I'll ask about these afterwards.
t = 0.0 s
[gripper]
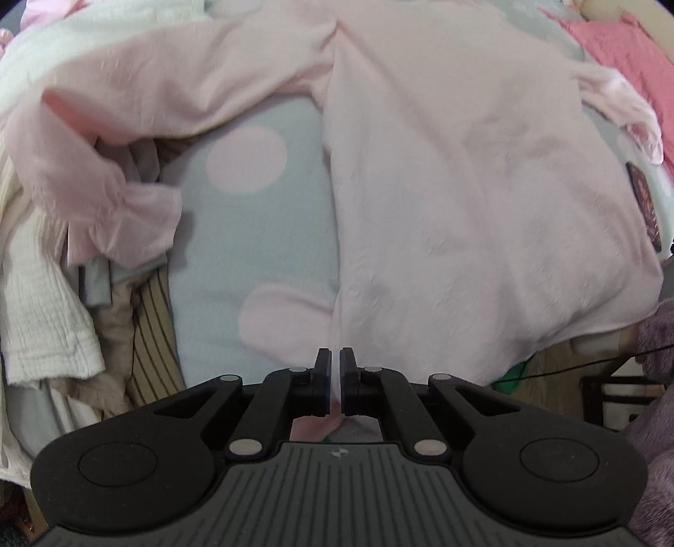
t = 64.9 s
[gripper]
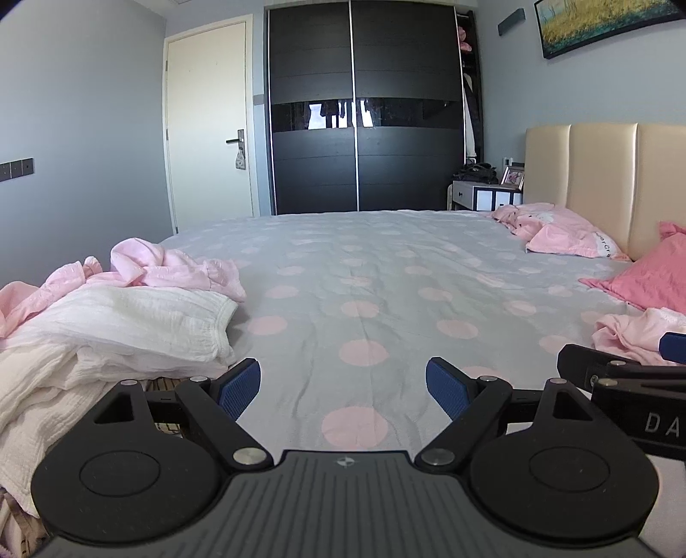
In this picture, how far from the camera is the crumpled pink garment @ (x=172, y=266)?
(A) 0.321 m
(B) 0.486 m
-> B
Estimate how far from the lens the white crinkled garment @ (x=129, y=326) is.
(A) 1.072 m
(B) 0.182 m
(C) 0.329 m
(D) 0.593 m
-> C
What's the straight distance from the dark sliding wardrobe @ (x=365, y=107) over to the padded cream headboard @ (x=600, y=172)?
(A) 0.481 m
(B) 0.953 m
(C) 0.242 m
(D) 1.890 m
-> D
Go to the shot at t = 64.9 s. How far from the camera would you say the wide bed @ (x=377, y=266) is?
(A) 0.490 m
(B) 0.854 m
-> B
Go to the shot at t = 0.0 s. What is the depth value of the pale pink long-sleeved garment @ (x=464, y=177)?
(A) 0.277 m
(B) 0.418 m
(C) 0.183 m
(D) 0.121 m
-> A
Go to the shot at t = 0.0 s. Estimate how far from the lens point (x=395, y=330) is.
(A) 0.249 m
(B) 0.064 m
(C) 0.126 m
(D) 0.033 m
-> A
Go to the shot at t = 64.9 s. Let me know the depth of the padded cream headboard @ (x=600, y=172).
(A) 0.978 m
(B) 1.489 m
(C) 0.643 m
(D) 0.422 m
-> A
